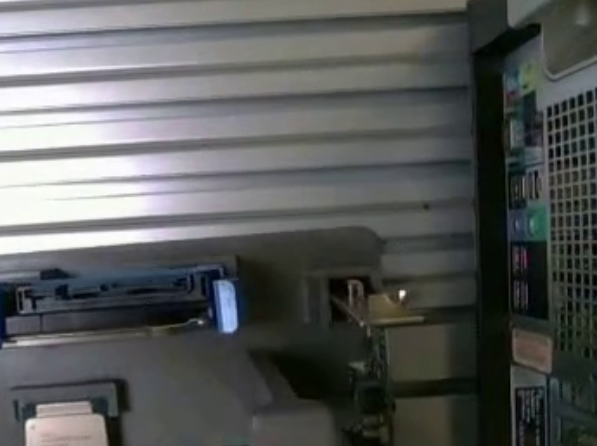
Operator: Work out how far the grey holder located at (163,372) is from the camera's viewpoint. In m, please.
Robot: 0.344 meters.
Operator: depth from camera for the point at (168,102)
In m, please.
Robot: 0.357 meters.
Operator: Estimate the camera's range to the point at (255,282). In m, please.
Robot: 0.355 meters.
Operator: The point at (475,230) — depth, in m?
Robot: 0.380 meters.
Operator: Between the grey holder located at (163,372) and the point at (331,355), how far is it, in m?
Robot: 0.087 meters.
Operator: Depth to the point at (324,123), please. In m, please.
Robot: 0.369 meters.
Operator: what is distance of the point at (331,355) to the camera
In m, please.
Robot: 0.353 meters.
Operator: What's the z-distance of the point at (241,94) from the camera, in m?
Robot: 0.363 meters.
